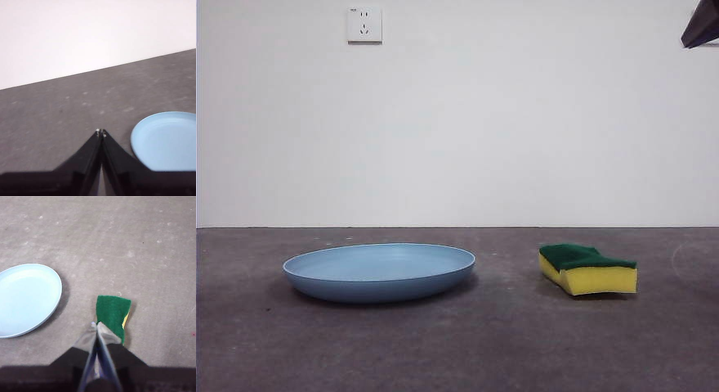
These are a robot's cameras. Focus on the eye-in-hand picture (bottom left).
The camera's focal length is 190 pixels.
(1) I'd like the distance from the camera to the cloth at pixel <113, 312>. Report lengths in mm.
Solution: That's 354 mm.
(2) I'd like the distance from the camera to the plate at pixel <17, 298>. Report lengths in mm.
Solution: That's 444 mm.
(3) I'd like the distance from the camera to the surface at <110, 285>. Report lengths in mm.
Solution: That's 442 mm.
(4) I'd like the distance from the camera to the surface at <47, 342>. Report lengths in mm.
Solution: That's 375 mm.
